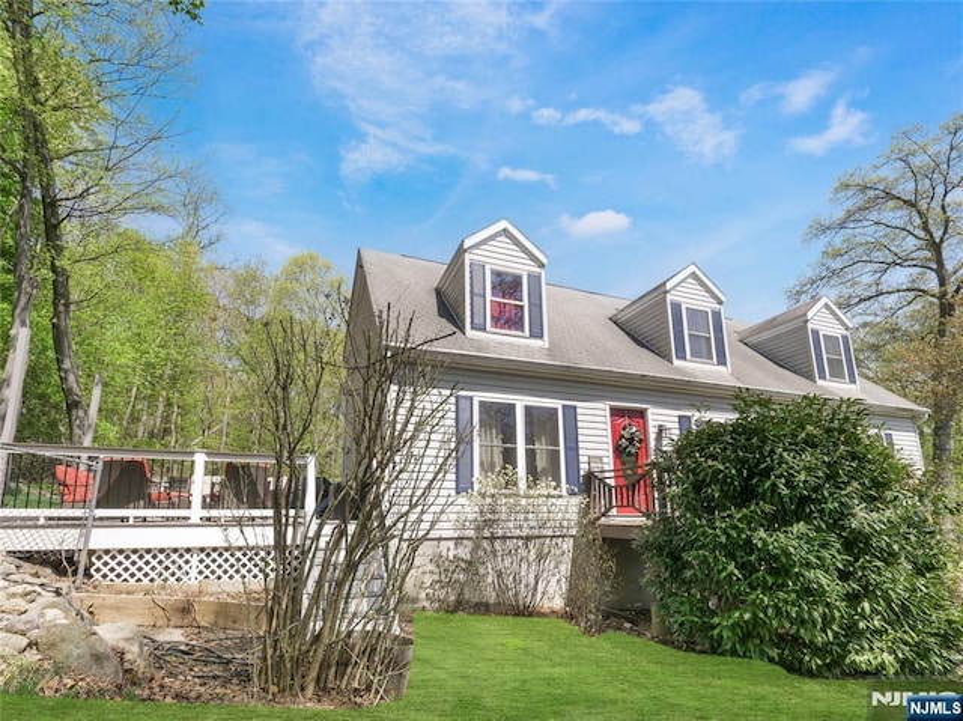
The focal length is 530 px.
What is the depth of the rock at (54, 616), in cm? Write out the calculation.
Edge pixels: (38, 621), (70, 618)
Physical size ~ 27.0 cm
Apparent size = sqrt((70 - 38)**2 + (621 - 618)**2) = 32 px
Distance from the camera = focal length * physical size / apparent size = 530 * 27.0 / 32 = 447.2 cm
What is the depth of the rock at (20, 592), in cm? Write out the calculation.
Edge pixels: (0, 594), (36, 592)
Physical size ~ 33.9 cm
Apparent size = sqrt((36 - 0)**2 + (594 - 592)**2) = 36 px
Distance from the camera = focal length * physical size / apparent size = 530 * 33.9 / 36 = 499.1 cm
